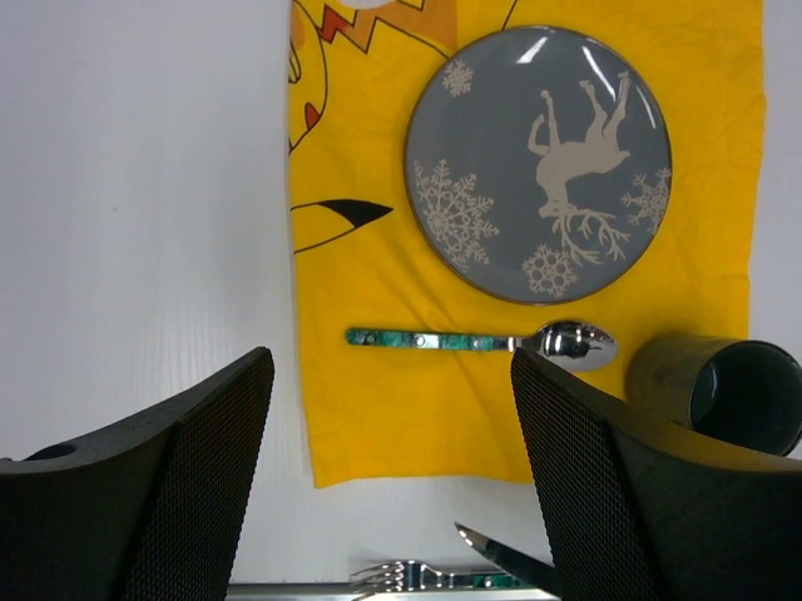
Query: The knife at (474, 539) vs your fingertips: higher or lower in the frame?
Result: Lower.
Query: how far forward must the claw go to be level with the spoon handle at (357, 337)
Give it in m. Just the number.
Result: 0.141
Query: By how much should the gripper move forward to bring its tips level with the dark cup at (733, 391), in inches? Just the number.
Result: 4.4
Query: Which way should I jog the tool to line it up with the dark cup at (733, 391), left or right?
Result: right
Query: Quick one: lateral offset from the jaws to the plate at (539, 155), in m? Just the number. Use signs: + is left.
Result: -0.114
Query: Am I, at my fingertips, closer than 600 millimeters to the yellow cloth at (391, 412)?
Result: Yes.
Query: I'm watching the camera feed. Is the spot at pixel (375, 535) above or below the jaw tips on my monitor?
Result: Below.
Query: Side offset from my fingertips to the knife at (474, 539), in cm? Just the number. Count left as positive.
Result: -6.0
